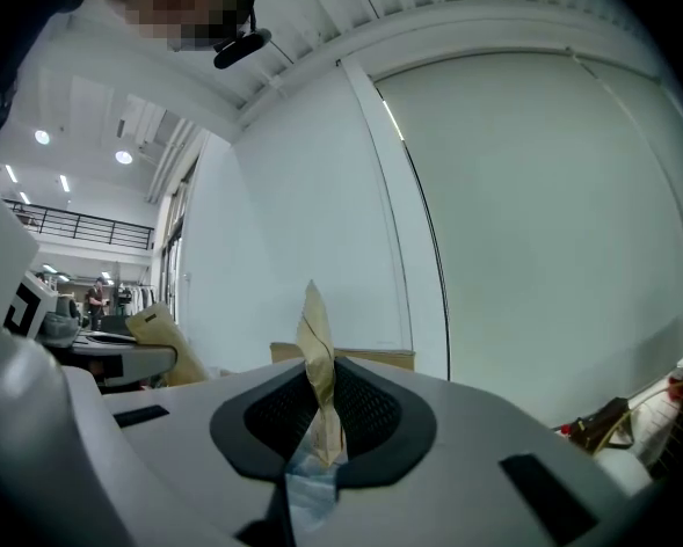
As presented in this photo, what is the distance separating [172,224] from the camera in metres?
3.214

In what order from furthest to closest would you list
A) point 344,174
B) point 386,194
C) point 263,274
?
point 263,274 → point 344,174 → point 386,194

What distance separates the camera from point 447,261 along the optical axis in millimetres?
502

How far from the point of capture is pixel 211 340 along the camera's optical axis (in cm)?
109.1

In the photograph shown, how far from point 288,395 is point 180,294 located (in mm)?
2334

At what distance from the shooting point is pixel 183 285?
1.496 metres

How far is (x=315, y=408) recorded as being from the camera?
9.5 centimetres

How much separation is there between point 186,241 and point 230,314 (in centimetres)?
139.3

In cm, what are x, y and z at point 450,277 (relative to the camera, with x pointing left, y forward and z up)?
(-33.3, 49.1, -1.4)

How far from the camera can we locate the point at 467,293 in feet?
1.523

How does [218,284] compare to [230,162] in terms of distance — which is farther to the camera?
[230,162]

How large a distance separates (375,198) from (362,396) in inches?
24.72

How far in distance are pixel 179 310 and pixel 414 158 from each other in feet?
8.291

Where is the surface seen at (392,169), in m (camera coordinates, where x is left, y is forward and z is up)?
(-0.182, 0.549, 0.362)

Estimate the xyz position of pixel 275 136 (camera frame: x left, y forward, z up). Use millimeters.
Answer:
(439, 947, 929)

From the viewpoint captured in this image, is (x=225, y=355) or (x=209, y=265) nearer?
(x=225, y=355)

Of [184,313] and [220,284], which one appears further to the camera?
[184,313]

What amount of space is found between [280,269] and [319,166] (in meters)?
0.523

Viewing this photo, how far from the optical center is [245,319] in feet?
2.918

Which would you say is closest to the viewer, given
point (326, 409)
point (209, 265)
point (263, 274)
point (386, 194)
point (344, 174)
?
point (326, 409)

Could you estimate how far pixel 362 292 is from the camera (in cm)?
59.0

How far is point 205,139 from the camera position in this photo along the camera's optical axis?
1926 mm

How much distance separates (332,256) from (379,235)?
19.5cm
